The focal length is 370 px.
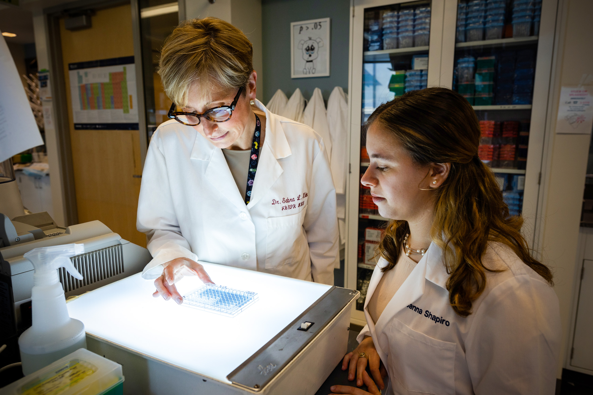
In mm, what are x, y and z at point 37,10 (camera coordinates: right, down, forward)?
(-2453, -1773, 3516)

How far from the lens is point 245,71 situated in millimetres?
1188

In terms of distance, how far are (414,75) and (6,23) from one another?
4.55m

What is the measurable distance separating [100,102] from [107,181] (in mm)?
746

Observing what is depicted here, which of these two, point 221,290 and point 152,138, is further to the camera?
point 152,138

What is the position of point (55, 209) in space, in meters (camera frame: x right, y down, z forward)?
(-2.54, 0.12, 3.90)

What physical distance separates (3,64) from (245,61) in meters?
0.70

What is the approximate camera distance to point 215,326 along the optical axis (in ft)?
2.68

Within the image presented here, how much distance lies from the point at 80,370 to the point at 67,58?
3.95m

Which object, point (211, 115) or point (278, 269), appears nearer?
point (211, 115)

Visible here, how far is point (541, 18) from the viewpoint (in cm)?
203

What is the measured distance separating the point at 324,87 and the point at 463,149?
86.1 inches

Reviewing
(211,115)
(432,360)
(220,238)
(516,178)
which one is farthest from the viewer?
(516,178)

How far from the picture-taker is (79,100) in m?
3.64

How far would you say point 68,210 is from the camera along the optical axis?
385cm

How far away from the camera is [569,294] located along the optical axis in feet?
6.93

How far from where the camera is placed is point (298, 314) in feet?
2.84

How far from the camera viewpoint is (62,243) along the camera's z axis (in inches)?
39.6

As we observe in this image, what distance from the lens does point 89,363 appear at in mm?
646

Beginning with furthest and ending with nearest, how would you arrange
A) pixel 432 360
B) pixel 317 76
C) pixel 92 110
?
1. pixel 92 110
2. pixel 317 76
3. pixel 432 360

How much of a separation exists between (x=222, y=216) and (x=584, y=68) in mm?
1997

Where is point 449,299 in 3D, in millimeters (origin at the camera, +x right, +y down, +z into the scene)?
(366, 243, 885)
